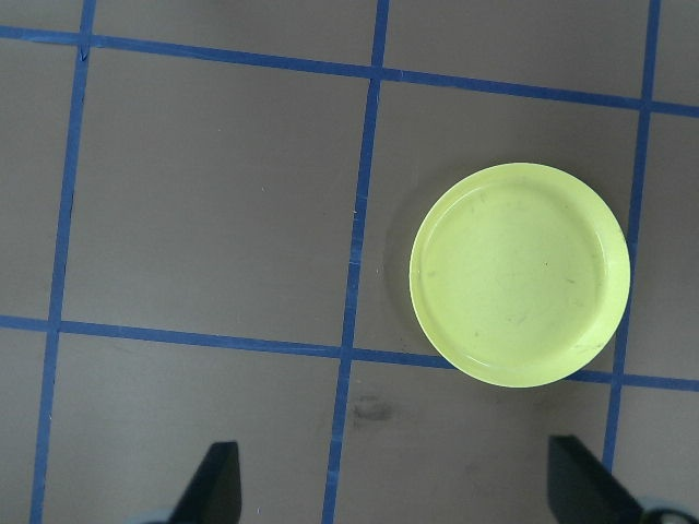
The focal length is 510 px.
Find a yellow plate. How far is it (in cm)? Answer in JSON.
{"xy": [521, 274], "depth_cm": 42.8}
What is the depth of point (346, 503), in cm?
43.0
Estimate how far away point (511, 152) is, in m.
0.43
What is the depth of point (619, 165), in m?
0.43
